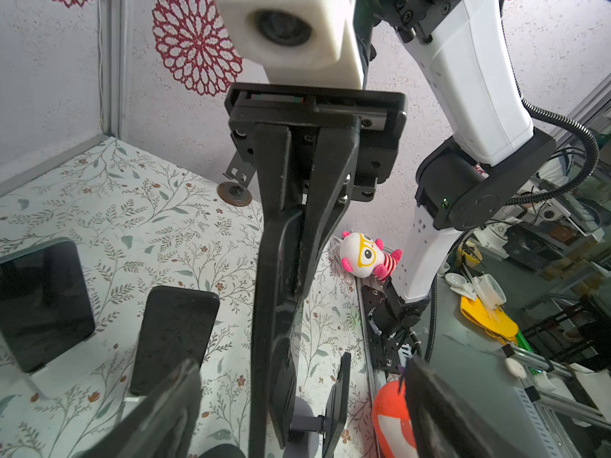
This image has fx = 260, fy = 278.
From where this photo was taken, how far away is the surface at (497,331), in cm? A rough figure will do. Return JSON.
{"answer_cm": 80}

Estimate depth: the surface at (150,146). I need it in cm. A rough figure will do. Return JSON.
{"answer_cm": 72}

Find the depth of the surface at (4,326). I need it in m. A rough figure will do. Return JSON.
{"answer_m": 0.24}

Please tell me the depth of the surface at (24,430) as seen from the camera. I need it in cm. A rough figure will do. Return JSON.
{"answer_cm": 27}

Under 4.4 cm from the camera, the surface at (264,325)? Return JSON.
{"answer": false}

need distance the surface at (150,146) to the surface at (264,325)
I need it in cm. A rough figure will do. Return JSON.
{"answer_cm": 79}

